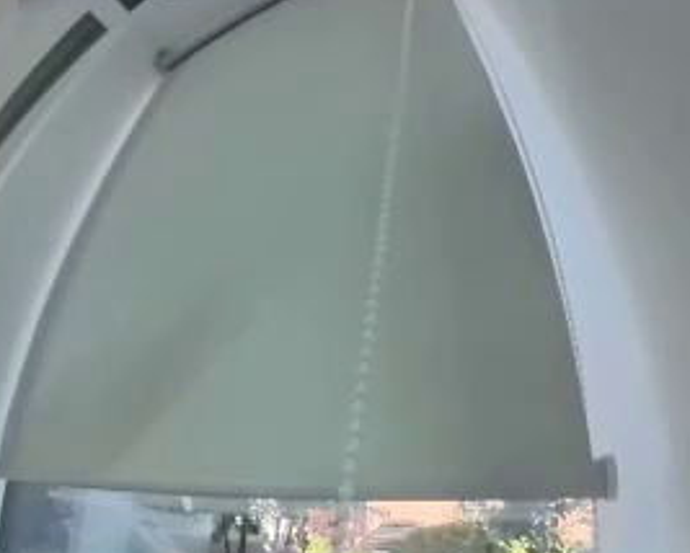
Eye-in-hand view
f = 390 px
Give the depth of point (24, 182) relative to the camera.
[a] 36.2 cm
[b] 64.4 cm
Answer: b
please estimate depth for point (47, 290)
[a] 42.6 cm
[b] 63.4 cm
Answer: b
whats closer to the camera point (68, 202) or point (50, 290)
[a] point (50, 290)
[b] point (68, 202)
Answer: a
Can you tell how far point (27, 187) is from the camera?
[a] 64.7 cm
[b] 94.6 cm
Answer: a
